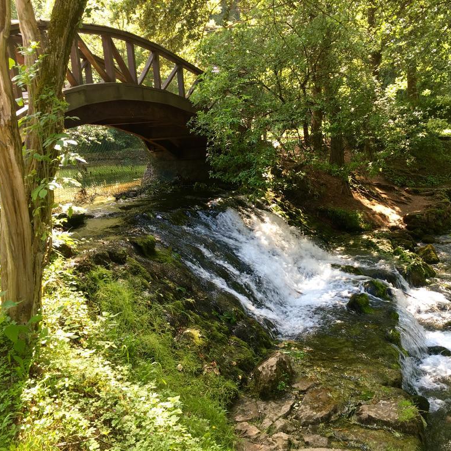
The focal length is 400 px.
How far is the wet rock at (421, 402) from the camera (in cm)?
527.0
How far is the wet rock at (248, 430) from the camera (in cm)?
443.8
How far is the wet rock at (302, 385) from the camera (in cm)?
535.7
